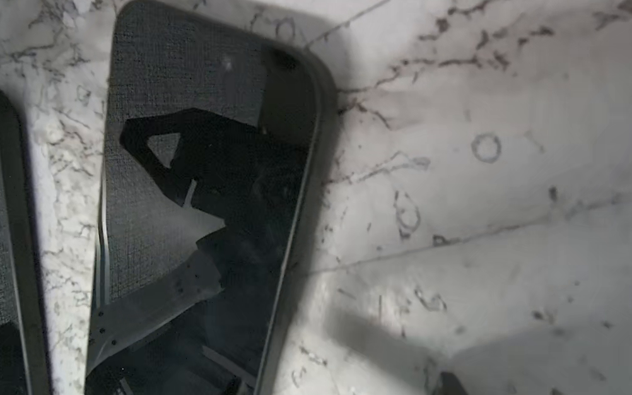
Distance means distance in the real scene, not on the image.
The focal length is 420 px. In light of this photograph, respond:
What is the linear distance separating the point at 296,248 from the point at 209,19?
0.059 m

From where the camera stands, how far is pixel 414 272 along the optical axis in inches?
3.85

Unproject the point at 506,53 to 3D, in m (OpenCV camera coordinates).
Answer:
(0.037, -0.026, 0.079)

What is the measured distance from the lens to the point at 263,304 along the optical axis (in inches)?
4.44

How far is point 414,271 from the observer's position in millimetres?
98

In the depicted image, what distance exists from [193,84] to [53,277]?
11.2 centimetres

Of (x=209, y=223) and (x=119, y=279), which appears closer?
(x=209, y=223)

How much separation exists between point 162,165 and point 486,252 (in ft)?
0.288

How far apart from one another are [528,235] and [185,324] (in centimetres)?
9.7

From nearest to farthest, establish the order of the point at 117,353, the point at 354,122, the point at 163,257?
1. the point at 354,122
2. the point at 163,257
3. the point at 117,353

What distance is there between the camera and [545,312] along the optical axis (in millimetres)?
86

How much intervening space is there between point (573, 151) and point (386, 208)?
39 millimetres

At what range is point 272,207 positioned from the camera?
0.105 metres

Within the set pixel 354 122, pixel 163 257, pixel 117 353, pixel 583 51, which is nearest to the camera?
pixel 583 51

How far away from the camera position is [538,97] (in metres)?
0.078

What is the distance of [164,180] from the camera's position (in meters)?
0.122

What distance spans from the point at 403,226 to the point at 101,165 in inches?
4.17

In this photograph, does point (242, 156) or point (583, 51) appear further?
point (242, 156)

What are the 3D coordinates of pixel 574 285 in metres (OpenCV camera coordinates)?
(0.050, 0.016, 0.082)

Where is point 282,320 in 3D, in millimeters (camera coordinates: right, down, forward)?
(-9, 31, 118)

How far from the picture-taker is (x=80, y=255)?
0.163 meters

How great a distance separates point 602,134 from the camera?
7.4cm

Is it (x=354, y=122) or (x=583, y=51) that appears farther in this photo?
(x=354, y=122)
